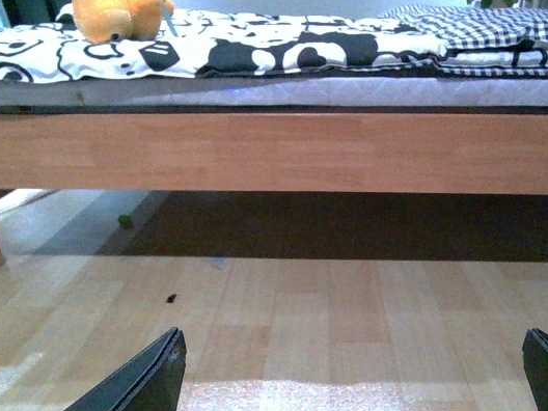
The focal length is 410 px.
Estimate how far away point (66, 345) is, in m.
0.839
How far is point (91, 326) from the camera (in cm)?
88.6
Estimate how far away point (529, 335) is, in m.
0.101
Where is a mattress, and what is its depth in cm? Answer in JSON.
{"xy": [149, 91], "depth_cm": 82.4}
